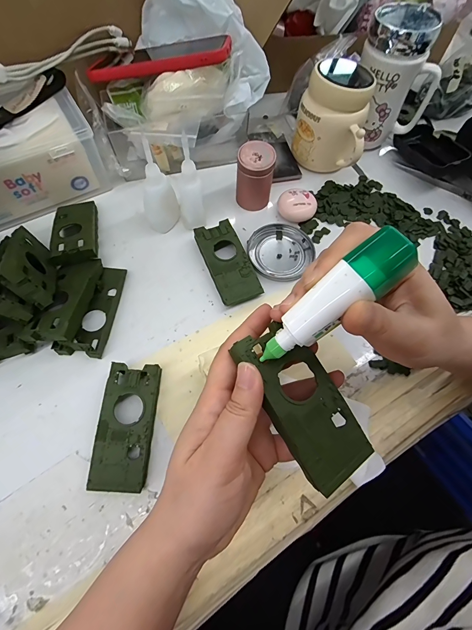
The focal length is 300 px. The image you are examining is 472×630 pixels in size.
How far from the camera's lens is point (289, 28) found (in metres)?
0.449

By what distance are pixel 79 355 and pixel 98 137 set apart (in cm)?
26.7

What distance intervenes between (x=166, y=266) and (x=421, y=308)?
26.2 centimetres

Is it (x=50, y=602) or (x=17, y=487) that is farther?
(x=17, y=487)

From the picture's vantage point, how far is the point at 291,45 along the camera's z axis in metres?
0.455

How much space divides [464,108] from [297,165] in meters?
0.313

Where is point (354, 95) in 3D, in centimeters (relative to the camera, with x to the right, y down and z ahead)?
(13.4, -24.8, 33.5)

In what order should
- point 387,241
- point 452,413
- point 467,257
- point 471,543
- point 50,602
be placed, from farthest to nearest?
point 467,257
point 452,413
point 471,543
point 50,602
point 387,241

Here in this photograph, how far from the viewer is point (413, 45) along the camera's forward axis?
340 millimetres

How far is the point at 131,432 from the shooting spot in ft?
0.857

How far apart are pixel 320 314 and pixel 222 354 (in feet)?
0.240

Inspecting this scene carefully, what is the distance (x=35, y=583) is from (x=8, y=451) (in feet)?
0.343

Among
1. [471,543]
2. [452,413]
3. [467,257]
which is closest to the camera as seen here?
[471,543]

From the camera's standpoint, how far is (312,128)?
37.4cm

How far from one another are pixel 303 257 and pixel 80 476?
1.044 feet

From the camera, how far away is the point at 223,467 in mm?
162

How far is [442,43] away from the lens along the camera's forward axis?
496mm

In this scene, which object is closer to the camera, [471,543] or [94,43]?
[471,543]

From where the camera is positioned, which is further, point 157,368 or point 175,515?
point 157,368

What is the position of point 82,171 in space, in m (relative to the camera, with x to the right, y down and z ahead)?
(-0.188, -0.174, 0.362)

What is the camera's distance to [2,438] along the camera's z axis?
0.897ft

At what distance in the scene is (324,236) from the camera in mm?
379

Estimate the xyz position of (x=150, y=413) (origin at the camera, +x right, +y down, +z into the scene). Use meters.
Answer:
(-0.077, 0.088, 0.270)
